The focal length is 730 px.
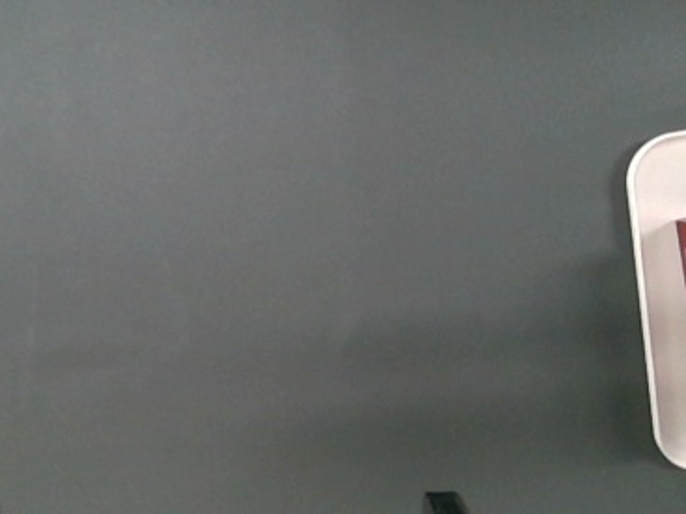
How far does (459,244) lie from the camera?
0.563m

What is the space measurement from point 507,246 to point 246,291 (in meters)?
0.201

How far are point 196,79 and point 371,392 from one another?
0.896 ft

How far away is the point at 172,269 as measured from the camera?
539 mm

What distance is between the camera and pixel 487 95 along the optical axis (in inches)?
21.77

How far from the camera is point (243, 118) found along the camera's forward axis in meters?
0.535

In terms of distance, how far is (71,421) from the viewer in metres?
0.542

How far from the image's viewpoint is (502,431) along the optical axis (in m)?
0.581

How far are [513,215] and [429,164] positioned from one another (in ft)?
0.244

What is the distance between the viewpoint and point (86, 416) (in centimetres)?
54.3

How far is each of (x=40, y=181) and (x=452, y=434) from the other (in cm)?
37.2

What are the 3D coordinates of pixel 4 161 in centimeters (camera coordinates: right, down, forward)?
(-25.3, -7.2, 51.5)

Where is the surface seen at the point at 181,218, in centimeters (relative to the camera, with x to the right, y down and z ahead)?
(-12.2, -2.9, 53.6)

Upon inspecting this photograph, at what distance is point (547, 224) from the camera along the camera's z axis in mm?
567

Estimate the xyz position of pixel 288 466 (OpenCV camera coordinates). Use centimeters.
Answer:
(-4.4, 16.5, 56.6)

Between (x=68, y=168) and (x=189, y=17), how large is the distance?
0.471ft

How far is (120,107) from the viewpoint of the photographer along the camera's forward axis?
52.3cm

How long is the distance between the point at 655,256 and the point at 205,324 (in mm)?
345
